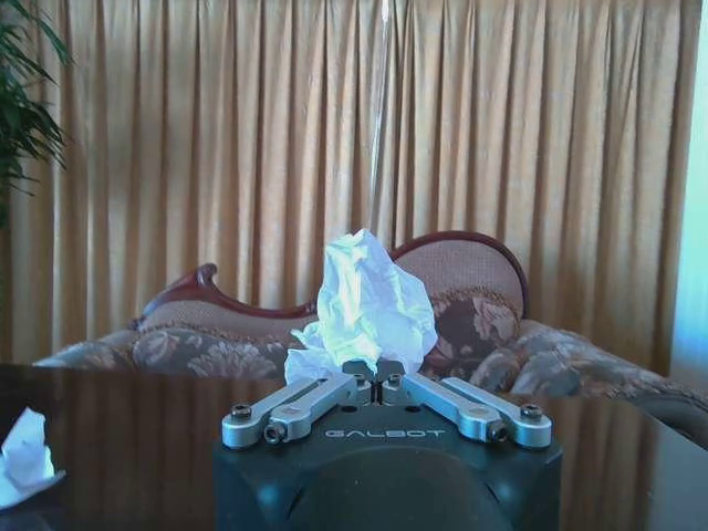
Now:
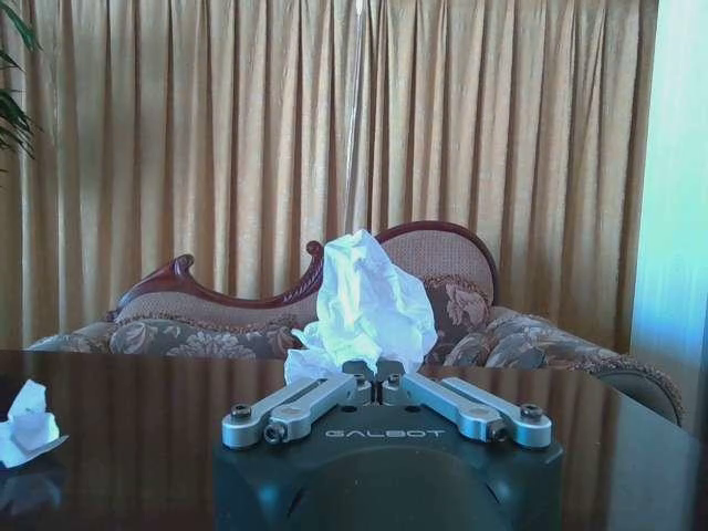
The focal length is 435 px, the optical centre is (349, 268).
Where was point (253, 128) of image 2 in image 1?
[278, 137]
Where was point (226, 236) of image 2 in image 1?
[250, 244]
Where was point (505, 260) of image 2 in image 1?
[535, 272]
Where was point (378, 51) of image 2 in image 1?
[404, 58]
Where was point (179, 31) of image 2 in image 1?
[206, 42]
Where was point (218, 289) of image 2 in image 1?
[241, 298]
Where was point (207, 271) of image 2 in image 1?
[231, 280]
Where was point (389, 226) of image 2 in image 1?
[415, 235]
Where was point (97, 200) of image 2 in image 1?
[125, 209]
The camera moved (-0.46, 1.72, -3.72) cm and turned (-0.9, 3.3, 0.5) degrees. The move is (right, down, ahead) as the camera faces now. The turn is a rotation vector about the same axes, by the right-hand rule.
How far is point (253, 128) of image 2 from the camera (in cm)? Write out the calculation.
In image 1: (278, 137)
Lens distortion: small
With the camera's turn undone = (278, 137) rotated by (0.9, -3.3, -0.5) degrees = (250, 129)
Parallax in x = 250 - 253 = -3 px, too small to triangulate
Depth by eye: about 232.8 cm
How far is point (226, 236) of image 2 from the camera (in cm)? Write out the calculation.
In image 1: (250, 244)
Lens distortion: small
With the camera's turn undone = (250, 244) rotated by (0.9, -3.3, -0.5) degrees = (223, 238)
Parallax in x = 223 - 226 = -3 px, too small to triangulate
Depth by eye: about 237.5 cm
